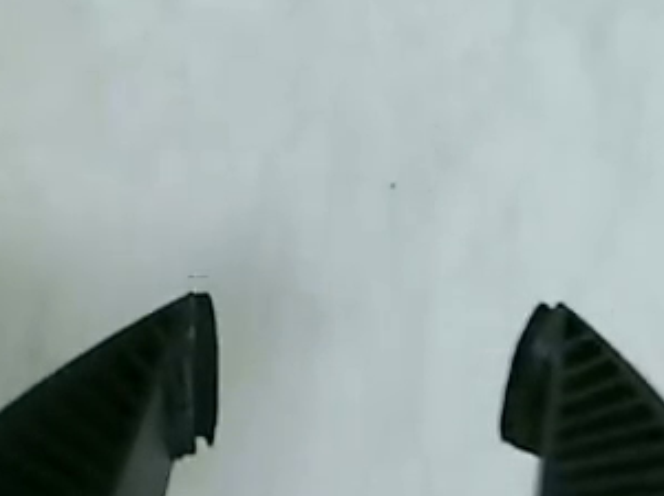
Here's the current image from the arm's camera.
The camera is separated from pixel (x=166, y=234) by 0.20 meters.
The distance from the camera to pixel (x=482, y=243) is 0.20 meters.
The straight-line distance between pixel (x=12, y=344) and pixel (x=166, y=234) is 0.04 meters.
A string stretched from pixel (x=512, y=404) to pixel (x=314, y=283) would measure 0.07 meters.
